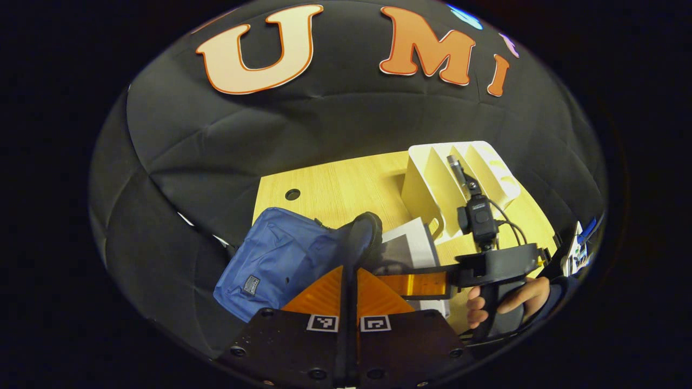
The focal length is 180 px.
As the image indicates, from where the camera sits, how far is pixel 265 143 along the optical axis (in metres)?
0.520

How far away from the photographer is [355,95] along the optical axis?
0.419 m

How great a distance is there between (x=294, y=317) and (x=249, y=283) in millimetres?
306

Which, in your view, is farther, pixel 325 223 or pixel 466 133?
pixel 466 133

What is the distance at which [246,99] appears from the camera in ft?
1.153

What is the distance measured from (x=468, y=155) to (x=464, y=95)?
0.286 m

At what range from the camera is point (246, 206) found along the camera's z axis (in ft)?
2.289

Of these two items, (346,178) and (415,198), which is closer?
(415,198)

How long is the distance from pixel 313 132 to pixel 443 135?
0.548 meters

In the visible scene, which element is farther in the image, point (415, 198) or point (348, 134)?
point (348, 134)

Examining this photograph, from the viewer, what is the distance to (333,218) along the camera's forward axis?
0.531 meters

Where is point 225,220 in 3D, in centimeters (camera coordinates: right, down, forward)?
(-57.2, 12.0, 67.0)

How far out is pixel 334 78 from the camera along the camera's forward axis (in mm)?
355

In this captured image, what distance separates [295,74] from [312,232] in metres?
0.459

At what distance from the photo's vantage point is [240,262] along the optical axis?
0.982 feet

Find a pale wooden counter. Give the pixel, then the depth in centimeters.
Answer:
[346, 186], 61.8 centimeters

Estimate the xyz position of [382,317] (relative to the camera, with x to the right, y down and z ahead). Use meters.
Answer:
(0.018, 0.067, 0.064)

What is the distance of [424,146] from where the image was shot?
0.439 meters
